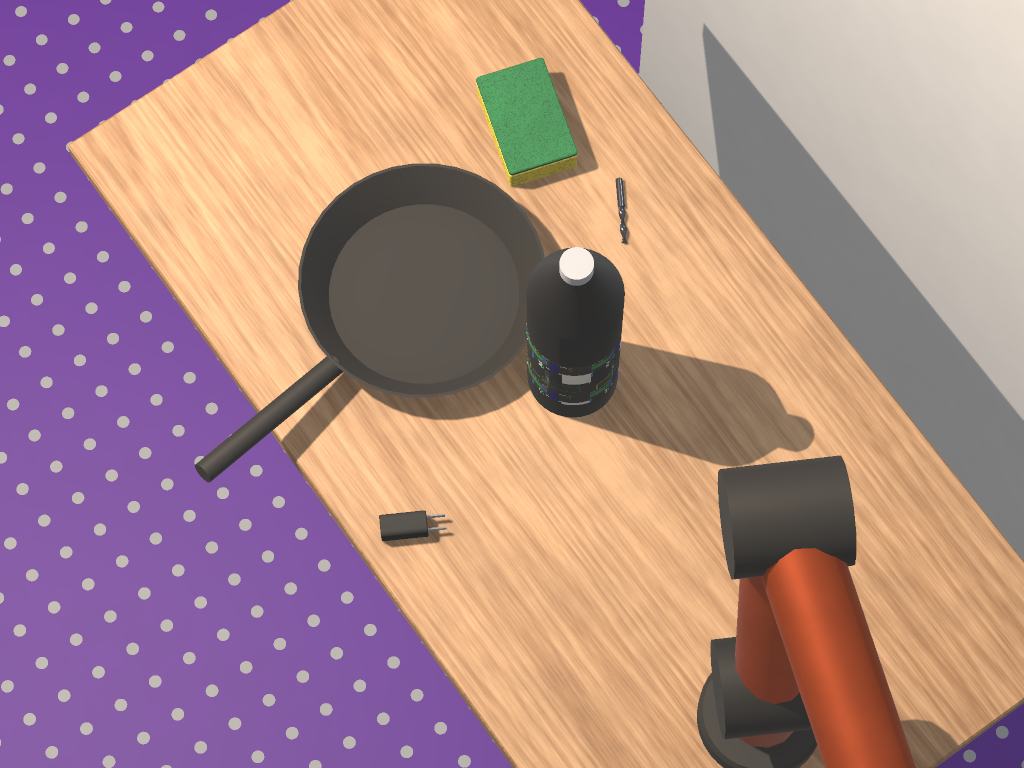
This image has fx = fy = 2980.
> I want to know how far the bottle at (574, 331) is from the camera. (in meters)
2.64
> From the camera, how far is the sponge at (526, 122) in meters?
2.93
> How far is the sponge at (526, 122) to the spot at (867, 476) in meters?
0.48
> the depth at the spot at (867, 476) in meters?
2.85
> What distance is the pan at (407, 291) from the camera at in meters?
2.91
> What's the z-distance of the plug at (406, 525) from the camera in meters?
2.82
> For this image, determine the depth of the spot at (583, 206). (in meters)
2.94
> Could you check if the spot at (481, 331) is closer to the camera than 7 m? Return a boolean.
True
